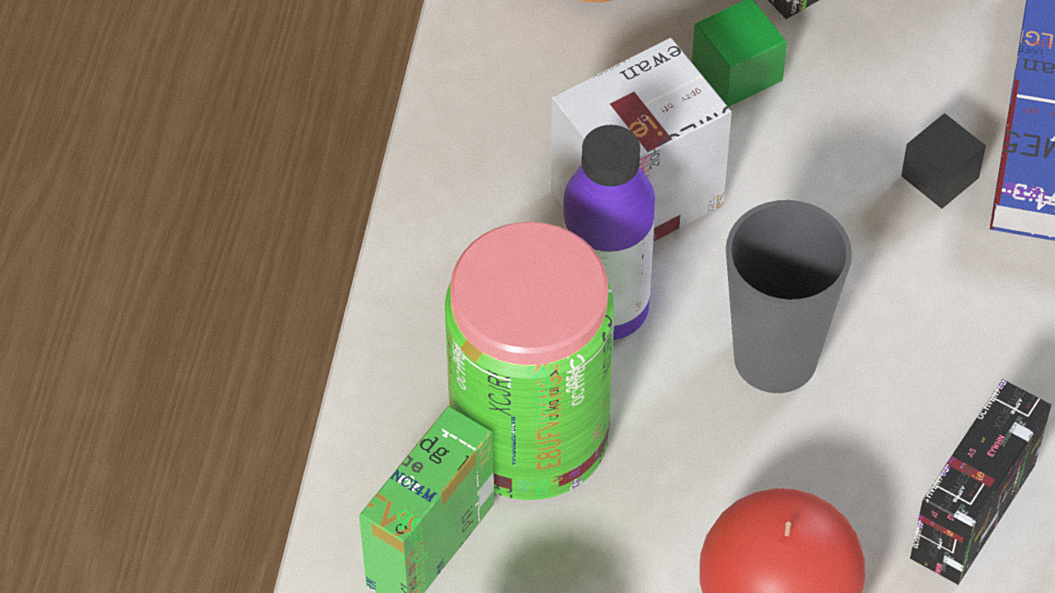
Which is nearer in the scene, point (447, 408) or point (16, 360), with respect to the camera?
point (447, 408)

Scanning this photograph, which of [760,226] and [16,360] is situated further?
[16,360]

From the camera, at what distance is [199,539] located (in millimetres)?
2445

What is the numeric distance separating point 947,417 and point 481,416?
0.266 m

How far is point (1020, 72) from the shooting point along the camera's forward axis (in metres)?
1.745

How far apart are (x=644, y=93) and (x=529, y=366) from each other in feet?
0.702

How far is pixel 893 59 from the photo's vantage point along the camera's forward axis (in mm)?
1782

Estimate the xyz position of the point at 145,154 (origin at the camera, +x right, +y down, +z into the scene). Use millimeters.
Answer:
(-331, -123, 2652)

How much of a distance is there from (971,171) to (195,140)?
1085 millimetres

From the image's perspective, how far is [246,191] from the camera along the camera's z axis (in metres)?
2.630

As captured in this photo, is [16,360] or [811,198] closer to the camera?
[811,198]

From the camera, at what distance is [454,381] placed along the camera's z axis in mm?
1561

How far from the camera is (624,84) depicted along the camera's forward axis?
5.444 ft

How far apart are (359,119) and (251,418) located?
314 millimetres

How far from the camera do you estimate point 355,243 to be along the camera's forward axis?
2.600 meters

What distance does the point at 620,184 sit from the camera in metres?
1.569

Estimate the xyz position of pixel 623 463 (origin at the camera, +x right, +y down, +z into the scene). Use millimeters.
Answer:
(51, 89, 1634)

